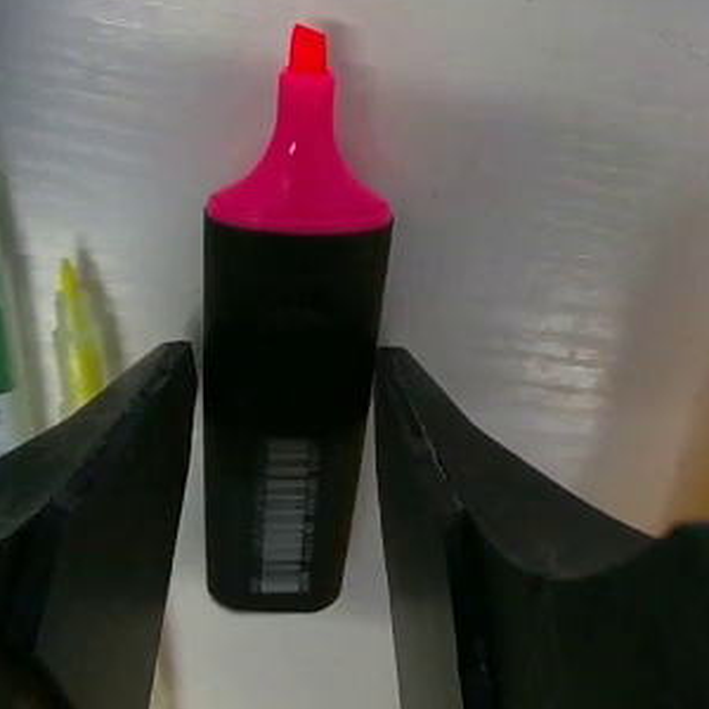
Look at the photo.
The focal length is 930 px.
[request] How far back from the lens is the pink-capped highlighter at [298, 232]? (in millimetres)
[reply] 132 millimetres.
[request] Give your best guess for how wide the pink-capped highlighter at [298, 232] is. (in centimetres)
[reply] 2.6 centimetres.
